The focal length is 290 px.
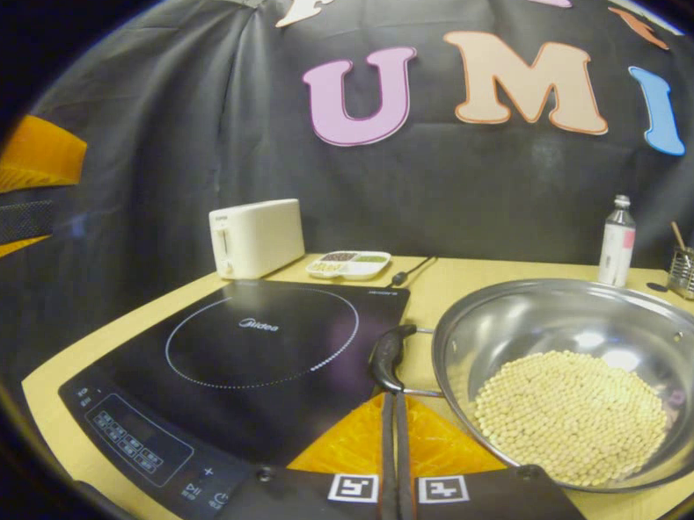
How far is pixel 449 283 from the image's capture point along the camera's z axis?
483 mm

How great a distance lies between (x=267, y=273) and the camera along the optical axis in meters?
0.556

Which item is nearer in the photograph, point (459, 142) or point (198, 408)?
point (198, 408)

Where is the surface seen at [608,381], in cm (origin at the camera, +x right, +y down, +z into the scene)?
(23.8, 12.7, 15.2)

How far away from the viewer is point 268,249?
55.3cm

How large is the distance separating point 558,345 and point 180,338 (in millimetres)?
393

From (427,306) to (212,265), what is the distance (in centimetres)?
70.7

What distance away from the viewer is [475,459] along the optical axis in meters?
0.067

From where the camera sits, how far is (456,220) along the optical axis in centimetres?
59.3

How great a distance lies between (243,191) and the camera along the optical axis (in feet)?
2.456

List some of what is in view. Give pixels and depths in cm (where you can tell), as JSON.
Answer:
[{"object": "steel pot", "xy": [624, 328], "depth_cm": 17.6}, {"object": "black induction cooktop", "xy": [248, 354], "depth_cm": 21.7}, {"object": "small divided dish", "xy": [348, 263], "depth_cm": 57.0}, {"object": "wire cup", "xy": [688, 273]}, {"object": "white toaster", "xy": [256, 239], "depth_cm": 51.9}, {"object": "bottle", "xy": [615, 241], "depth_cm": 32.2}]

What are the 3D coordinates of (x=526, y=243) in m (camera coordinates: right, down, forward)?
(0.400, -0.050, 0.542)

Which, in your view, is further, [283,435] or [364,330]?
[364,330]

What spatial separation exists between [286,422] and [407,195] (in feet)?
1.899

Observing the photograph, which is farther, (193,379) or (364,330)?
(364,330)

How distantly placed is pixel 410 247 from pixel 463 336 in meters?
0.462

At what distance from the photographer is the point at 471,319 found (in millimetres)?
227

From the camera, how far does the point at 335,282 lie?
0.508m
